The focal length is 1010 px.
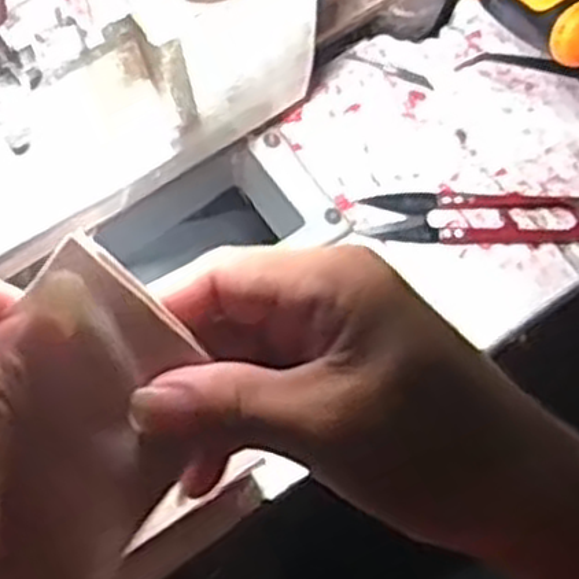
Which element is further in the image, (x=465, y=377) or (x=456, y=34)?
(x=456, y=34)

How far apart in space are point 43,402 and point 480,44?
0.31 meters

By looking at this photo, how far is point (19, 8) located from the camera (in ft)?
1.02

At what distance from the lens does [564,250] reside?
45.8 centimetres

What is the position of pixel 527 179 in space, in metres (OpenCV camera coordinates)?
(0.105, -0.049, 0.463)

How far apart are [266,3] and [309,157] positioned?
0.320 ft

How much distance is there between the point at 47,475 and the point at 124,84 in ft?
0.59

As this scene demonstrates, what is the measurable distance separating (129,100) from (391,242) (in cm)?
13.5

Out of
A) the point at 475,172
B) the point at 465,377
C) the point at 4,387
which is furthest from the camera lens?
the point at 475,172

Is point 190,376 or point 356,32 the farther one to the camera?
point 356,32

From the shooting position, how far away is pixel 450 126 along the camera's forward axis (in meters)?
0.47

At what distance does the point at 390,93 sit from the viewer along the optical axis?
467mm

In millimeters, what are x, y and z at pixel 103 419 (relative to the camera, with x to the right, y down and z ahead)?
(-47, 33, 253)

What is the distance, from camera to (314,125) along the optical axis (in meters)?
0.46

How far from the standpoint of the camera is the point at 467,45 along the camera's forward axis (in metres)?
0.48

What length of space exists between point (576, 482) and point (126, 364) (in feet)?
0.38

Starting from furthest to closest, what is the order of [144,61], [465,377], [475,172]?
[475,172]
[144,61]
[465,377]

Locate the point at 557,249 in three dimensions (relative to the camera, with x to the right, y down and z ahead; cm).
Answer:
(11.6, -1.8, 45.5)

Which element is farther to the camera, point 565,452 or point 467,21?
point 467,21

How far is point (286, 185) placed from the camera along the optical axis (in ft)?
1.49

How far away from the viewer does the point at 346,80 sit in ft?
1.53

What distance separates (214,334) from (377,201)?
19.2 cm

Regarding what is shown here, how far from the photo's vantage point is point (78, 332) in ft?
0.80
